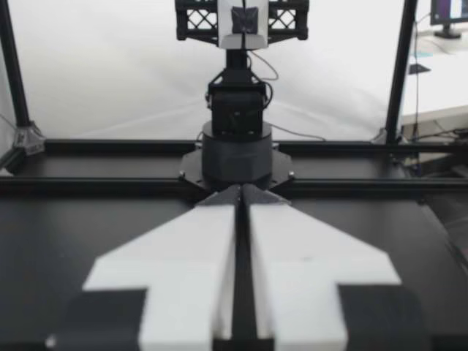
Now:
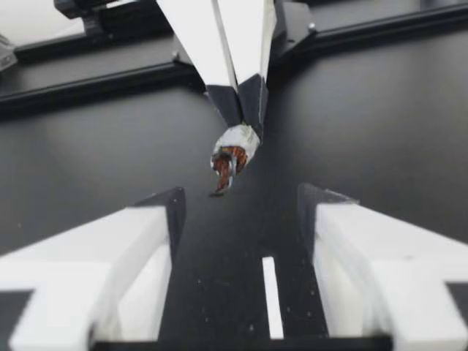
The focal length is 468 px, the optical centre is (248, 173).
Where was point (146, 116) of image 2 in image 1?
[148, 218]
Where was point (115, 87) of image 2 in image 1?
[125, 189]
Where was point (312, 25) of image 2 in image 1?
[292, 173]
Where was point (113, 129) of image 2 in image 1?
[119, 223]
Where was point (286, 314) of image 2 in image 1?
out of view
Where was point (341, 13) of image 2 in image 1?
[315, 167]
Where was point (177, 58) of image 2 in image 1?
[182, 176]
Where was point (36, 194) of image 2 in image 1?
[47, 263]
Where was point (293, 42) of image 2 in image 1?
[275, 182]
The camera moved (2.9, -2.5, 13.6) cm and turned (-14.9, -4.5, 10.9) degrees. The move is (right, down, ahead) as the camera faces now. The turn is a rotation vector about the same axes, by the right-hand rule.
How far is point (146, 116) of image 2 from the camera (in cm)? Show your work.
In image 1: (148, 218)
Lens distortion: small
Corrected for the turn = (148, 218) rotated by (14.9, 4.5, -10.9) degrees = (184, 111)
Shift in x = 184 - 146 = 38 px
Pixels from centre = 184 - 248 = -64 px
Depth = (focal length · move right - pixels from centre · move ahead) / shift = (468 · 2.9 - (-64) · 13.6) / 38 = (1357.2 - (-870.4)) / 38 = 2227.6 / 38 = 58.6 cm
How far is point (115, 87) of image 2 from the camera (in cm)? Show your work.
In image 1: (125, 189)
Lens distortion: small
Corrected for the turn = (125, 189) rotated by (14.9, 4.5, -10.9) degrees = (155, 87)
Shift in x = 155 - 115 = 40 px
Pixels from centre = 155 - 248 = -93 px
Depth = (focal length · move right - pixels from centre · move ahead) / shift = (468 · 2.9 - (-93) · 13.6) / 40 = (1357.2 - (-1264.8)) / 40 = 2622 / 40 = 65.5 cm
